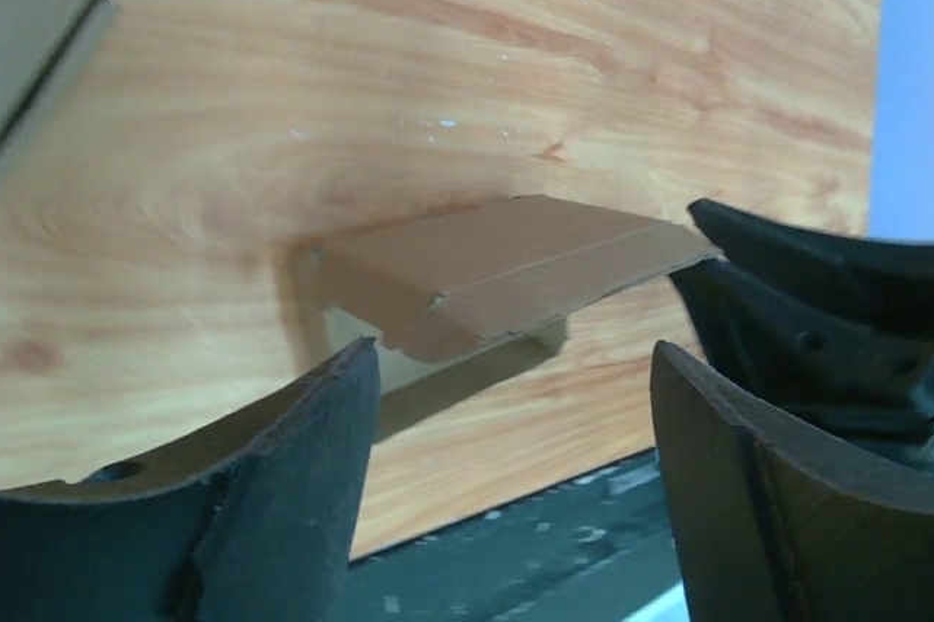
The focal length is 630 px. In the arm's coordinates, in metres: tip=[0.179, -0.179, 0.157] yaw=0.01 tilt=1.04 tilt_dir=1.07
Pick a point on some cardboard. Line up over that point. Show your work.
Cardboard: pixel (0, 16)
Where the gripper would land: (399, 329)
Error right in the picture ≈ -0.091 m
Error up in the picture ≈ 0.090 m
Picture right, in the arm's axes = (cos(yaw), sin(yaw)) = (cos(0.01), sin(0.01)) = (1.000, 0.010)
Picture up, in the arm's axes = (-sin(yaw), cos(yaw)) = (-0.010, 1.000)
Move = error right × picture right + error up × picture up = -0.091 × (1.000, 0.010) + 0.090 × (-0.010, 1.000) = (-0.092, 0.089) m
New position = tip + move = (0.179, -0.179) + (-0.092, 0.089) = (0.087, -0.090) m
Distance to move = √((-0.092)² + 0.089²) = 0.128 m
Lined up before the move (within 0.02 m)? 0.128 ≥ 0.02, so no
